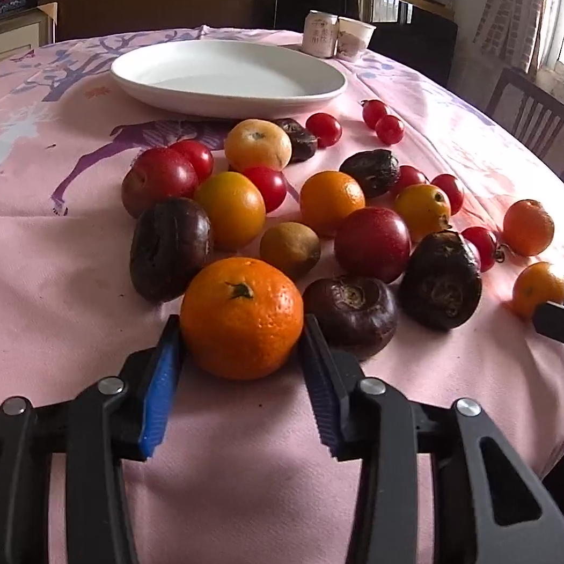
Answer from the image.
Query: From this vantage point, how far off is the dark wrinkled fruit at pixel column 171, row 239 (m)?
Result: About 0.130 m
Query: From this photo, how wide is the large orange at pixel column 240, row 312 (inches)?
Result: About 1.6 in
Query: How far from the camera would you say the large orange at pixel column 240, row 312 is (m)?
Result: About 0.100 m
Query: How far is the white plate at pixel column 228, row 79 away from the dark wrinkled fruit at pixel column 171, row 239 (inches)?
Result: About 11.9 in
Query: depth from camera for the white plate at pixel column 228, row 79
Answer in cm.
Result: About 36.1 cm
